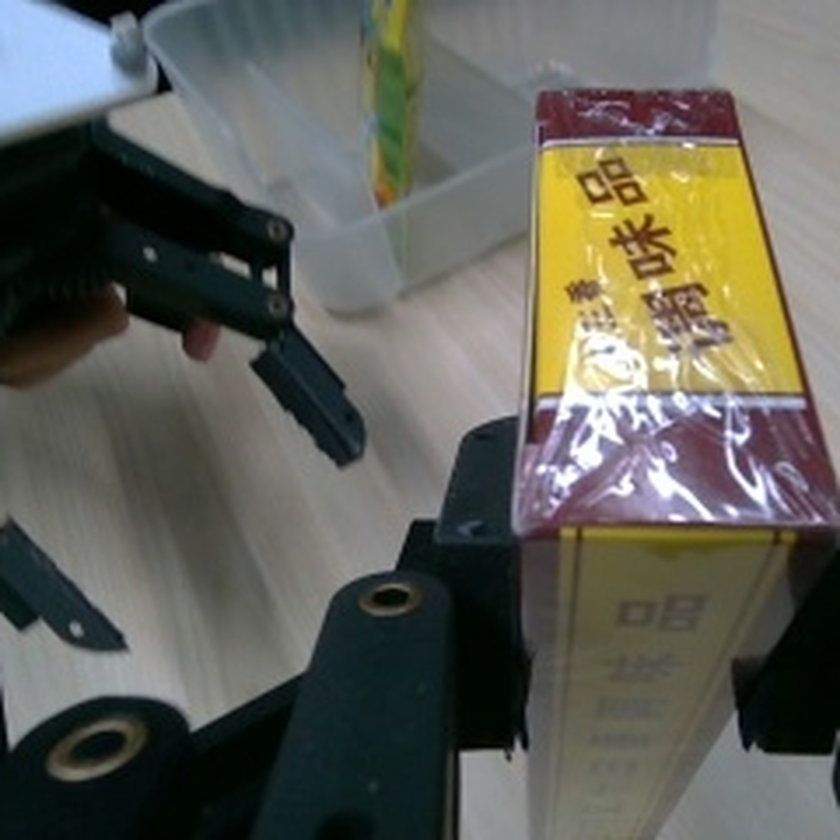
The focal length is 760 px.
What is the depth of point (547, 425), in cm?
6.1
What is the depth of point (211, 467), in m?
0.288
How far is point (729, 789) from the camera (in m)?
0.205
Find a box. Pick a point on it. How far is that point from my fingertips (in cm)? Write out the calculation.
Where the fingertips would meet: pixel (598, 464), depth: about 11.2 cm
Box: pixel (680, 519), depth: about 5.6 cm
Forward = object depth - fingertip depth = 5.6 - 11.2 = -5.6 cm
Right of the fingertips: about 0.2 cm
Down from the fingertips: about 0.1 cm
Distance = sqrt(forward^2 + right^2 + down^2) = sqrt((-5.6)^2 + 0.2^2 + 0.1^2) = 5.6 cm
